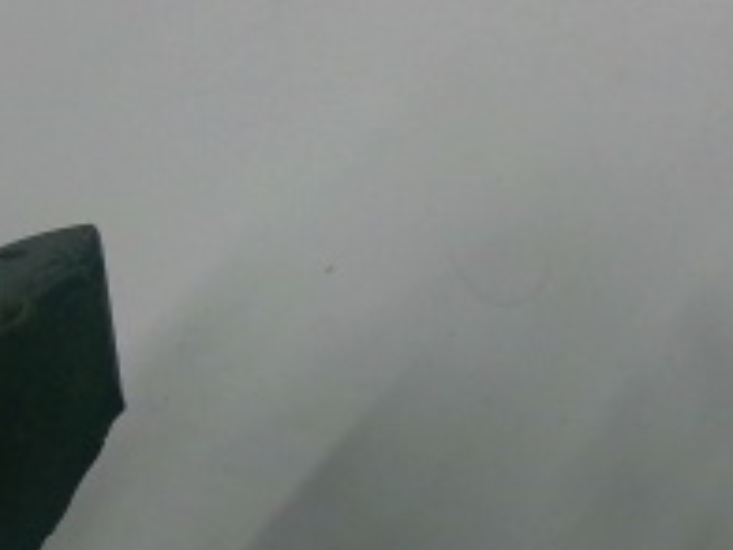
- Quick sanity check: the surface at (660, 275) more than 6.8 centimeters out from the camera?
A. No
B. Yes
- B.
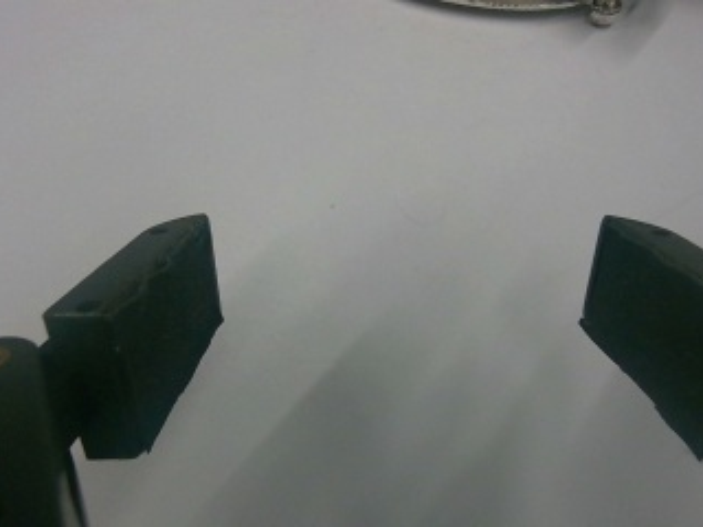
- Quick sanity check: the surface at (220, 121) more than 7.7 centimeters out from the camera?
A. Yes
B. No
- A.
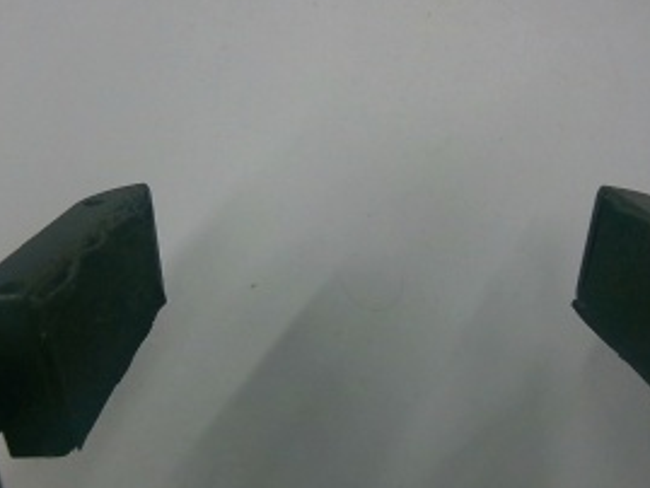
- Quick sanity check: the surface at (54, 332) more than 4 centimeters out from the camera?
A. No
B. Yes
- B.
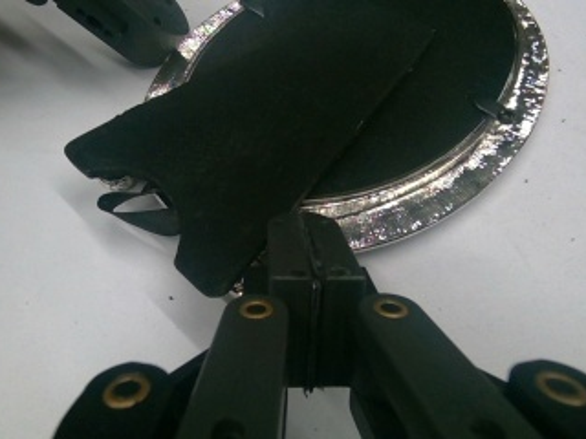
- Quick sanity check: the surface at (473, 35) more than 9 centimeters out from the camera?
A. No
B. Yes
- B.
